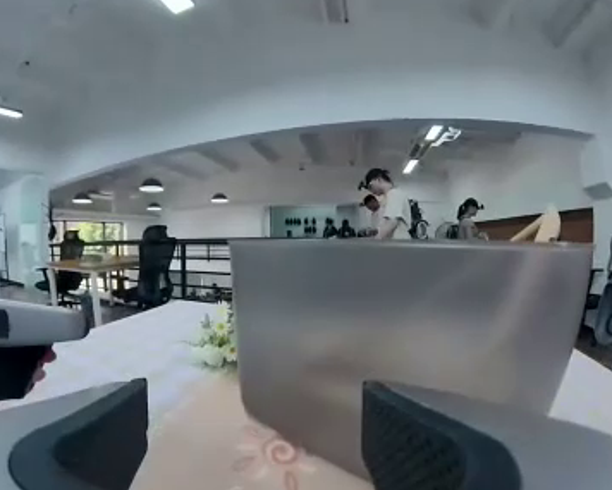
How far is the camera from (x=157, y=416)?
11.16 inches

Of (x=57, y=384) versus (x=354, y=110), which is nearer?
(x=57, y=384)

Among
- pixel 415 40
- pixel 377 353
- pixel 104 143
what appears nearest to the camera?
pixel 377 353

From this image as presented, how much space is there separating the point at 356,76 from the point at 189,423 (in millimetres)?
3346

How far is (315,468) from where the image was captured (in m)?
0.24

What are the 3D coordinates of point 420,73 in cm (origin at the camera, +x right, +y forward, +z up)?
(135.7, 264.0, 190.8)

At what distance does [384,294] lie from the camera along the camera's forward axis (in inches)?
8.18

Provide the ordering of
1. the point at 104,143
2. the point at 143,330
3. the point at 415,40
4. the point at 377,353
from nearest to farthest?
1. the point at 377,353
2. the point at 143,330
3. the point at 415,40
4. the point at 104,143

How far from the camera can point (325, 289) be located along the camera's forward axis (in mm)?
238

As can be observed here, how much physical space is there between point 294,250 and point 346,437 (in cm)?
20.0

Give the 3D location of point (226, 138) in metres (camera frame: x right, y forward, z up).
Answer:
(-0.931, 2.935, 1.312)

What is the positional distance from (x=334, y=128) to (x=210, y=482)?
3.16 metres

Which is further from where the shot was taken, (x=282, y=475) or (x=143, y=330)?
(x=143, y=330)

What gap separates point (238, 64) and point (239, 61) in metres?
0.05

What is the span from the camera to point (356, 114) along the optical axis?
2.77 metres

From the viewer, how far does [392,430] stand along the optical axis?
72mm

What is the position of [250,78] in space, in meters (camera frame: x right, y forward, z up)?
(-0.605, 2.840, 2.055)

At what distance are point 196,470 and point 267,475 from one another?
0.08 metres

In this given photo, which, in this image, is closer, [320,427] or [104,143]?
[320,427]

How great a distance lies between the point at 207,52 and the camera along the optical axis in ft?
9.26

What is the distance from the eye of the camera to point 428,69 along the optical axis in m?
2.62

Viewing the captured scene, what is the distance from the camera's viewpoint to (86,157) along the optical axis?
10.628 ft

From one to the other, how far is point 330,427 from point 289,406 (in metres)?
0.06
